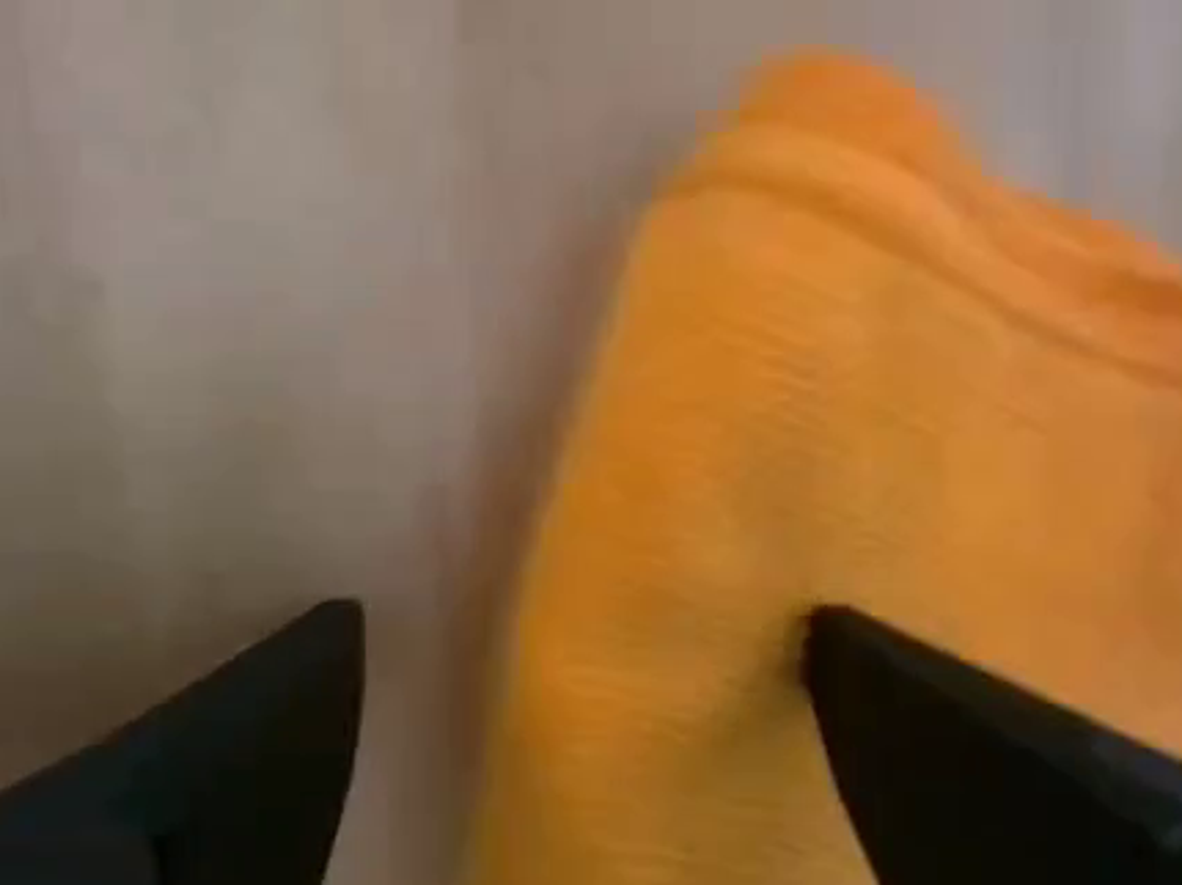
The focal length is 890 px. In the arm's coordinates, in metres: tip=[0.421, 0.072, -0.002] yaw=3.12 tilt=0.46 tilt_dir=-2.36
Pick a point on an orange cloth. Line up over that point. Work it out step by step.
Orange cloth: pixel (944, 421)
Where the gripper would land: (602, 645)
Error right in the image ≈ 0.044 m
Error up in the image ≈ 0.028 m
Image right, in the arm's axes = (cos(yaw), sin(yaw)) = (cos(3.12), sin(3.12)) = (-1.000, 0.022)
Image up, in the arm's axes = (-sin(yaw), cos(yaw)) = (-0.022, -1.000)
Move = error right × image right + error up × image up = 0.044 × (-1.000, 0.022) + 0.028 × (-0.022, -1.000) = (-0.045, -0.027) m
Target = tip + move = (0.421, 0.072) + (-0.045, -0.027) = (0.376, 0.045) m
Length of the move = √((-0.045)² + (-0.027)²) = 0.052 m
Lined up already (within 0.02 m)? 0.052 ≥ 0.02, so no
